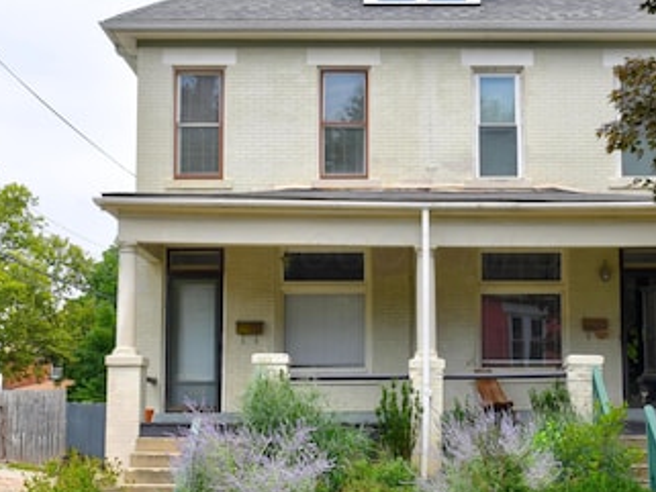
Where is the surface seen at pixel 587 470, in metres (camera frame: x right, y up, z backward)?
(2.42, -2.10, -10.47)

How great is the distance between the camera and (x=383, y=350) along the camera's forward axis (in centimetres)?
1582

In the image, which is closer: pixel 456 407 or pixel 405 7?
pixel 456 407

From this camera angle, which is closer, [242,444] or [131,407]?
[242,444]

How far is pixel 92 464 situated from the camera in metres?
12.1

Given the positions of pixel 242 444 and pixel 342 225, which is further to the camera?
pixel 342 225

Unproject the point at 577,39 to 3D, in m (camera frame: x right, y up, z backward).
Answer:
(3.57, 2.96, -16.10)

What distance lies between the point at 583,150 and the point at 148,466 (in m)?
7.52

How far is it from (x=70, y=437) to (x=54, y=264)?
15386 millimetres

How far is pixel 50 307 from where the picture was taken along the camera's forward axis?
137 ft

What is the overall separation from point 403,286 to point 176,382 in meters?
3.43

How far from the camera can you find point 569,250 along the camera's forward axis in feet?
51.9

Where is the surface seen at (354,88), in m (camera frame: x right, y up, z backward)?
(0.39, 2.27, -16.46)

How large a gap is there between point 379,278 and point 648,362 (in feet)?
13.1

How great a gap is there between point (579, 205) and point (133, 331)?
18.7ft

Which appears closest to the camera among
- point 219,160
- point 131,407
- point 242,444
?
point 242,444

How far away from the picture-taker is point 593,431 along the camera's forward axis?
10507 mm

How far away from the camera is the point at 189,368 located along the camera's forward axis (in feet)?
53.0

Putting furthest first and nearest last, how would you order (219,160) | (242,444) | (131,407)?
1. (219,160)
2. (131,407)
3. (242,444)

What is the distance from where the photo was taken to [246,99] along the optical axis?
1640 centimetres

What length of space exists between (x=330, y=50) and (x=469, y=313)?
427cm

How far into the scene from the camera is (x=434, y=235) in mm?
14196

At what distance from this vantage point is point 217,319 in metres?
16.1
